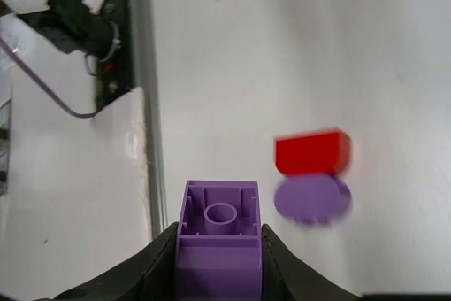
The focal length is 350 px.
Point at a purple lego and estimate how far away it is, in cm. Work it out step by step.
Pixel: (218, 272)
Opposite edges: (176, 243), (261, 243)
Size in pixels = 261 - 176 = 85 px
Physical size ~ 3.1 cm
Distance from the camera = focal length * physical size / size in pixels = 350 * 3.1 / 85 = 12.8 cm
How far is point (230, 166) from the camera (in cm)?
40.1
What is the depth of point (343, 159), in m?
0.303
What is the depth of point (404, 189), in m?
0.286
